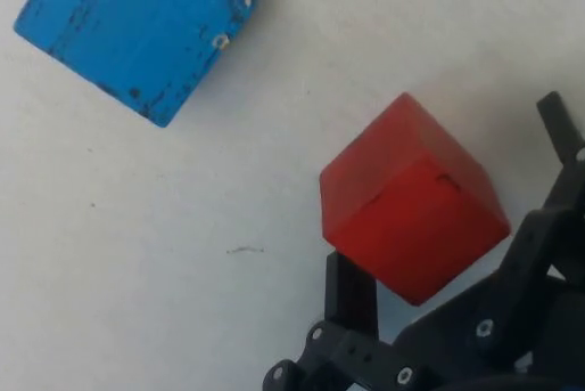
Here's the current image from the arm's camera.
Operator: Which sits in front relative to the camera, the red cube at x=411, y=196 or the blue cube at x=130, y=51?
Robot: the blue cube
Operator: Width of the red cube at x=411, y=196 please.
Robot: 0.066 m
